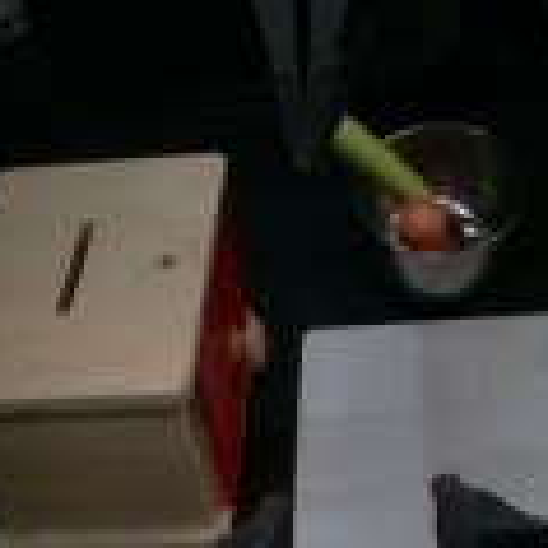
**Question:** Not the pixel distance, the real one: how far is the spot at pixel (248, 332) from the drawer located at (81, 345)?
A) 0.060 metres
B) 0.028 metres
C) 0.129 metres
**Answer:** C) 0.129 metres

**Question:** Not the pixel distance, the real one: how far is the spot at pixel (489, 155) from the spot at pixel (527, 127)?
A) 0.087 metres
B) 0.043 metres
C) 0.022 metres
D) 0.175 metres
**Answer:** A) 0.087 metres

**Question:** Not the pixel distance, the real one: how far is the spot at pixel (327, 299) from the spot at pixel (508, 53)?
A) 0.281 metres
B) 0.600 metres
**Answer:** A) 0.281 metres

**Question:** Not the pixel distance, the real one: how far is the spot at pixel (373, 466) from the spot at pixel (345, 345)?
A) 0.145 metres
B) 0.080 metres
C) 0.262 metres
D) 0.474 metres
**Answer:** B) 0.080 metres

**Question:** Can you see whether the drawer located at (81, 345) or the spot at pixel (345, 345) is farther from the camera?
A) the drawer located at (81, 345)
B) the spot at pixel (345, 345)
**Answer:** B) the spot at pixel (345, 345)

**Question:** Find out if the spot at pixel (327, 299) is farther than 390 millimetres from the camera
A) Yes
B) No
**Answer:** A) Yes

